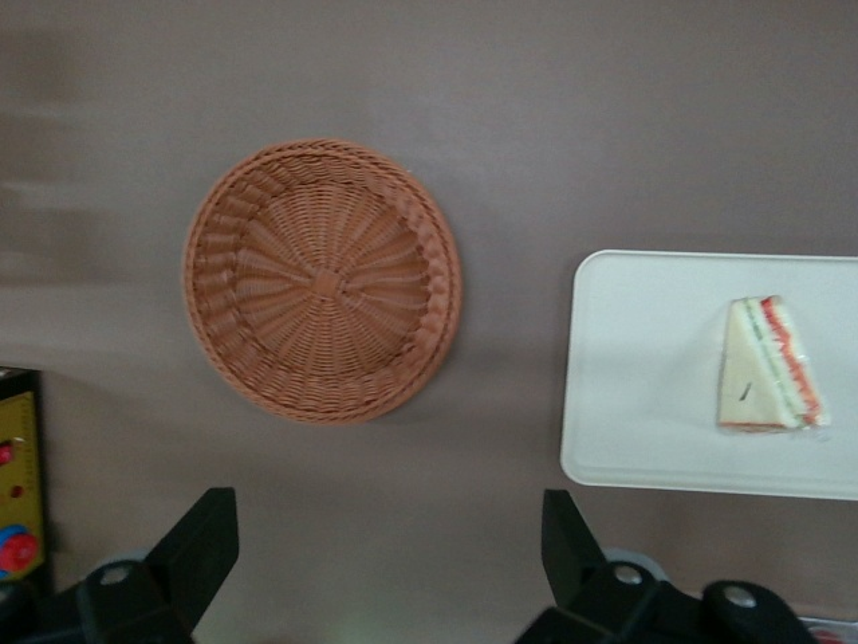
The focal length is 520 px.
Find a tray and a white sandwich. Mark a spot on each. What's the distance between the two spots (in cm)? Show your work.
Tray: pixel (648, 309), depth ≈ 56.0 cm
White sandwich: pixel (770, 392), depth ≈ 53.2 cm
Gap in the image plane ≈ 14.4 cm
Depth gap = 56.0 - 53.2 = 2.8 cm
Straight-line distance = sqrt(gap in the image plane^2 + depth gap^2) = sqrt(14.4^2 + 2.8^2) = 14.7 cm
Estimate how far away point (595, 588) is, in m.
0.10
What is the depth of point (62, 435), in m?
0.65
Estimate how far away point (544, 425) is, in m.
0.59
